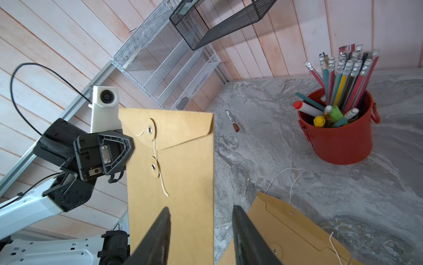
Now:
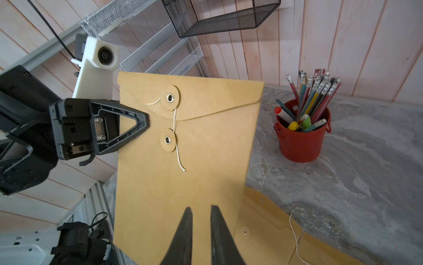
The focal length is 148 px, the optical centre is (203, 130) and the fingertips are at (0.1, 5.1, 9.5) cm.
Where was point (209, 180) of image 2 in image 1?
[186, 205]
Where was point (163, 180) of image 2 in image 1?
[156, 203]
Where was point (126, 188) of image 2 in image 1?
[134, 207]
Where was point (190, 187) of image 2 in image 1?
[174, 211]
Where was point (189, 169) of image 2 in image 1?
[171, 194]
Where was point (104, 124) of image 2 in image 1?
[108, 150]
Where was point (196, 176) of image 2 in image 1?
[176, 201]
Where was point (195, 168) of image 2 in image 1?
[174, 194]
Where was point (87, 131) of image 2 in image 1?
[98, 156]
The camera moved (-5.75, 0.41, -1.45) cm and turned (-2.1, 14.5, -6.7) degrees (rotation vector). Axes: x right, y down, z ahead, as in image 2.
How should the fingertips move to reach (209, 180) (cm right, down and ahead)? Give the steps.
Match in image 1: (186, 205)
Lens distortion: small
Corrected for the turn = (186, 205) rotated by (2.1, -14.5, 6.7) degrees = (138, 198)
Disparity in x = 138 - 209 = -71 px
Pixels from centre = 138 - 203 = -65 px
Depth = (focal length · move right - pixels from centre · move ahead) / disparity = (148 · (-5.75) - (-65) · (-1.45)) / (-71) = (-851 - 94.25) / (-71) = -945.25 / (-71) = 13.3 cm
Right of the camera ≈ 0.6 cm
Down from the camera ≈ 4.1 cm
Offset = (right, down, depth) - fingertips = (0.6, 4.1, 13.3) - (0.1, 5.1, 9.5) = (0.5, -1.0, 3.8) cm
Between the fingers? no
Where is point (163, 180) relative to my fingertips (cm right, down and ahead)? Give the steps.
Match in image 1: (156, 203)
Lens distortion: small
Corrected for the turn = (156, 203) rotated by (2.1, -14.5, 6.7) degrees = (102, 196)
Disparity in x = 102 - 163 = -61 px
Pixels from centre = 102 - 203 = -101 px
Depth = (focal length · move right - pixels from centre · move ahead) / disparity = (148 · (-5.75) - (-101) · (-1.45)) / (-61) = (-851 - 146.45) / (-61) = -997.45 / (-61) = 16.4 cm
Right of the camera ≈ -4.3 cm
Down from the camera ≈ 5.1 cm
Offset = (right, down, depth) - fingertips = (-4.3, 5.1, 16.4) - (0.1, 5.1, 9.5) = (-4.4, 0.0, 6.9) cm
Between the fingers? no
